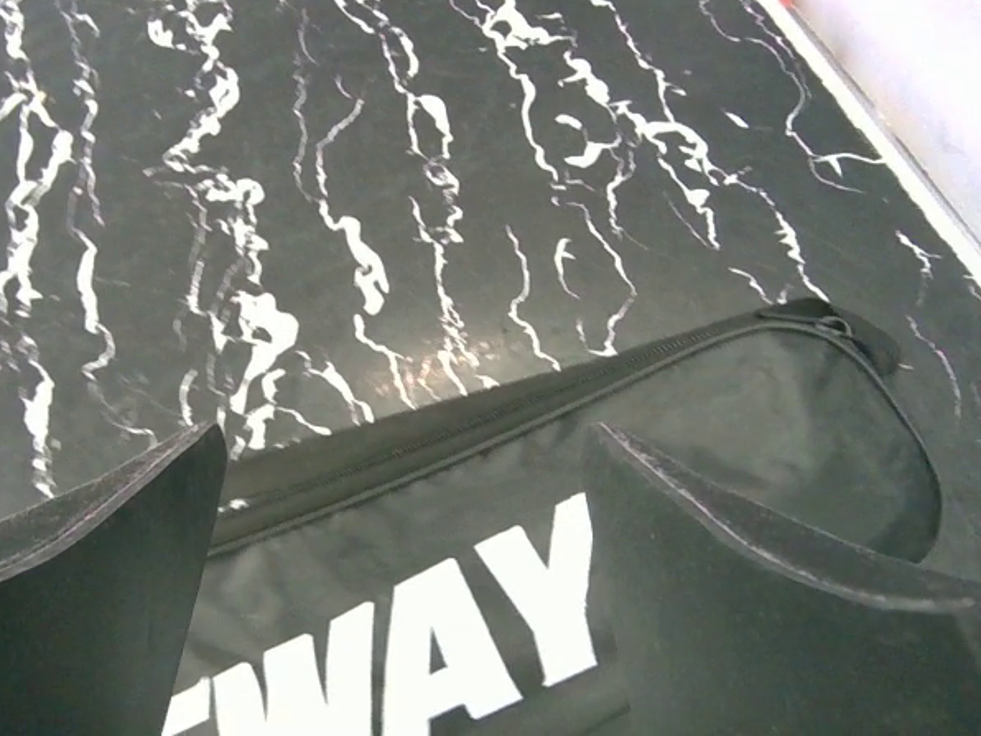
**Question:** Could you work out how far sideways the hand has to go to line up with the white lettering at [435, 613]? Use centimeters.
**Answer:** right 1.0 centimeters

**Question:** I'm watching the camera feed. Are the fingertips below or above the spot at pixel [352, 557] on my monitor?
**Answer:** above

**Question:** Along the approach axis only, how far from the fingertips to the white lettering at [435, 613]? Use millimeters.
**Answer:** 5 millimeters

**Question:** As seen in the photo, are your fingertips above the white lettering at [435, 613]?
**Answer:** yes

